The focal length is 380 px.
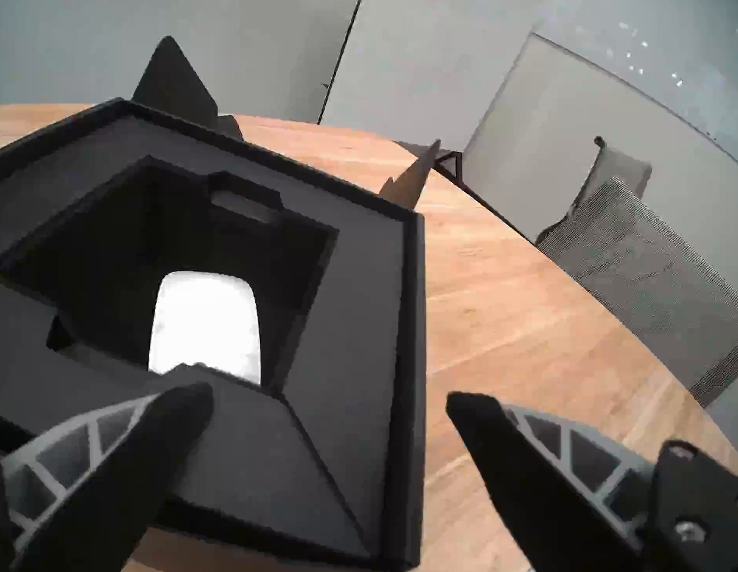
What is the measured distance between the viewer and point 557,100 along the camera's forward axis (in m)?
2.290

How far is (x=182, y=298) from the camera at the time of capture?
0.208 m

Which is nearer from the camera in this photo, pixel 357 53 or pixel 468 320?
pixel 468 320

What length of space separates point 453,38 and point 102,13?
5.551ft

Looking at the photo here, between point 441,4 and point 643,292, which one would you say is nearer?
point 643,292

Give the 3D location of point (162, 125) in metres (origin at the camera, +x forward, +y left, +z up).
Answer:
(0.240, 0.141, 0.113)

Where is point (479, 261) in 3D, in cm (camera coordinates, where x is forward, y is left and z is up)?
(60.5, -17.5, 4.0)

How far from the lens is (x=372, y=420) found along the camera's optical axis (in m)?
0.135

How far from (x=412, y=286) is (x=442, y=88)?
2.300 meters

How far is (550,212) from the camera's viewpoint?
2.431 m

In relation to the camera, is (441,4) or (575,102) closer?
(441,4)

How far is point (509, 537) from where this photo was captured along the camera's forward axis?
278 mm

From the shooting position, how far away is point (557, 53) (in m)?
2.229

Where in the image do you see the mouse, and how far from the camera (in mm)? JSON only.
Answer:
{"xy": [207, 321], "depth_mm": 201}

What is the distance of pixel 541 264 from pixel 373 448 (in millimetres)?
658

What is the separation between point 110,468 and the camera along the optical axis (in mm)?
64

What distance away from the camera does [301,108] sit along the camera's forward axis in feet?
6.697

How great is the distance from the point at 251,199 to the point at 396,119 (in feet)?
6.972
